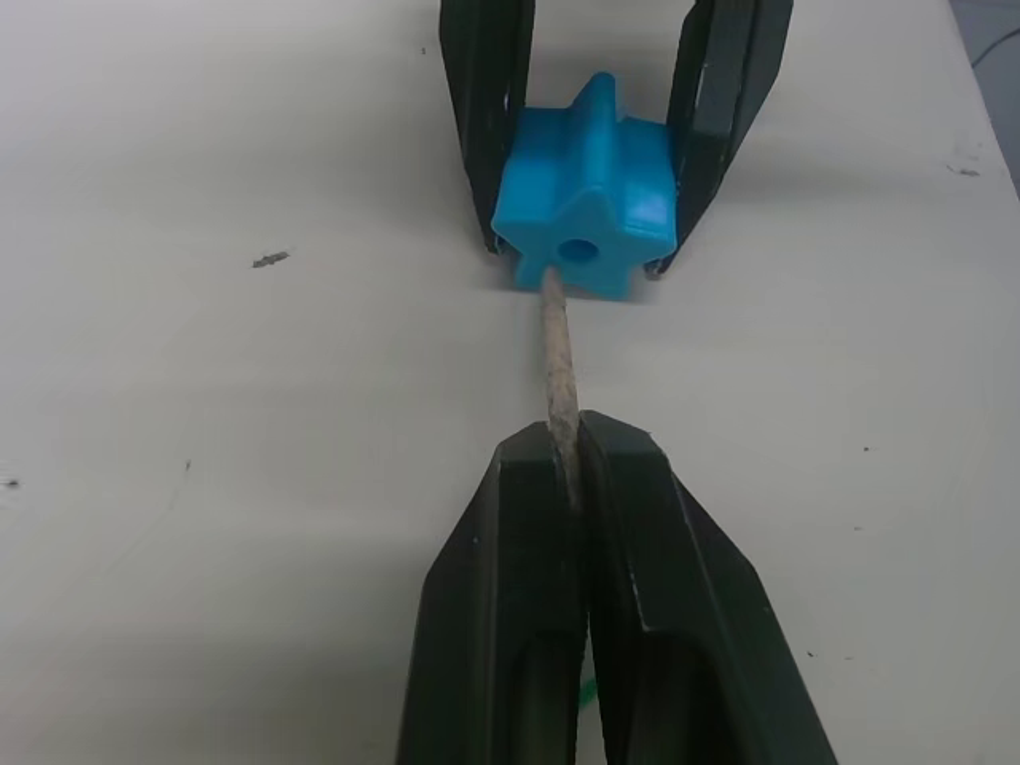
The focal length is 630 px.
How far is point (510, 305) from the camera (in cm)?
13.3
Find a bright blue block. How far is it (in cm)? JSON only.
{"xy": [585, 207], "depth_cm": 11.4}
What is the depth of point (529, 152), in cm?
12.4
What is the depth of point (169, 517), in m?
0.113
